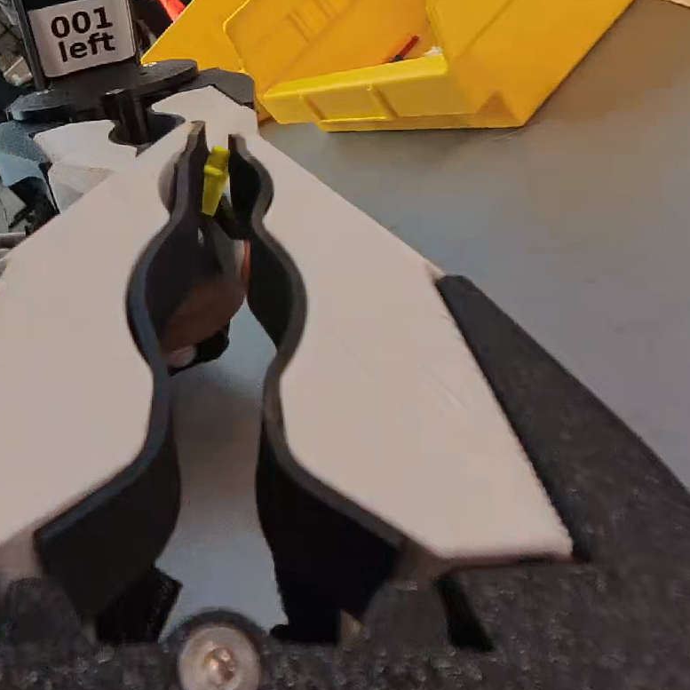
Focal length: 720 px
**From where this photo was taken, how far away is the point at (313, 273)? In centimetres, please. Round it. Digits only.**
10

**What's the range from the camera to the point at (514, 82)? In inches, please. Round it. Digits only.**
13

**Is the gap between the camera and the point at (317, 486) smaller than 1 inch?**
No

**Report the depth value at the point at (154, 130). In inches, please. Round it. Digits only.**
8

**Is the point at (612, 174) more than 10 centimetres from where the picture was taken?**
Yes

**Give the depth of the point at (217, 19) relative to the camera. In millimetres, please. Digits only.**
714

